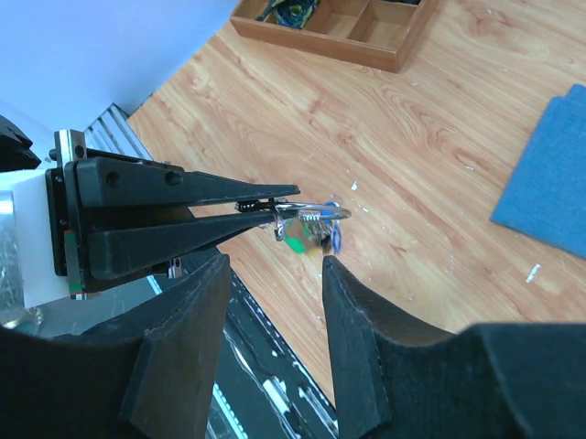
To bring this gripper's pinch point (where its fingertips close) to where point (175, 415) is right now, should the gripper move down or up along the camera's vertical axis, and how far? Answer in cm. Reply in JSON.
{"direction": "down", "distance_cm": 2.5}

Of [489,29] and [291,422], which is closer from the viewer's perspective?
[291,422]

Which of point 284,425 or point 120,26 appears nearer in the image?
point 284,425

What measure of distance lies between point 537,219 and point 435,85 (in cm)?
24.9

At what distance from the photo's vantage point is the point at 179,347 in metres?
0.08

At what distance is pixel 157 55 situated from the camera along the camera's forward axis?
78.0cm

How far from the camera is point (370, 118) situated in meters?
0.56

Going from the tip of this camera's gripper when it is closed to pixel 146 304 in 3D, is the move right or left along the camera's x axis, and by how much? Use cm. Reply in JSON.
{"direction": "left", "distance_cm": 3.1}

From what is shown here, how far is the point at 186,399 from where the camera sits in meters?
0.09

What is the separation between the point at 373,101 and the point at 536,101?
225 millimetres

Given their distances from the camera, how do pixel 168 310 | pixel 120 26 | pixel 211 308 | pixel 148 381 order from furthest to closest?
pixel 120 26 > pixel 211 308 > pixel 168 310 > pixel 148 381

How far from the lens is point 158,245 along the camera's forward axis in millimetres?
180

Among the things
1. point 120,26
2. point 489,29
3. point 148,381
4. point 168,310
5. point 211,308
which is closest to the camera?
point 148,381

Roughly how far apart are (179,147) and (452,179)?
1.606ft

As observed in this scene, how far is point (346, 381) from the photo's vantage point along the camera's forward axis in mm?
88

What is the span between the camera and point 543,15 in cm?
51.9

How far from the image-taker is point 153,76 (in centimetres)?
80.7

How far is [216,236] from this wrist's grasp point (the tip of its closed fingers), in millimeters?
64

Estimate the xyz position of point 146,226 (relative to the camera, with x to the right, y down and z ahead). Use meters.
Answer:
(-0.074, 0.005, 0.181)

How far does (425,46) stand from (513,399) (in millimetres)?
647

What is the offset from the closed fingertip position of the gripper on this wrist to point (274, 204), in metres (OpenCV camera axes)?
(-0.004, -0.027, 0.072)

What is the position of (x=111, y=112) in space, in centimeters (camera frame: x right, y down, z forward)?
(-40.0, -23.3, 78.9)

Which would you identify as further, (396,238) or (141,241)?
(396,238)

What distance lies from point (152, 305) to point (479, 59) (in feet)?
1.98

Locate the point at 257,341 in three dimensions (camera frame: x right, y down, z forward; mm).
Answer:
(-47, 181, 516)

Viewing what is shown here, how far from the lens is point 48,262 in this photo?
0.527 feet

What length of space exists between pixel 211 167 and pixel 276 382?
0.38 meters
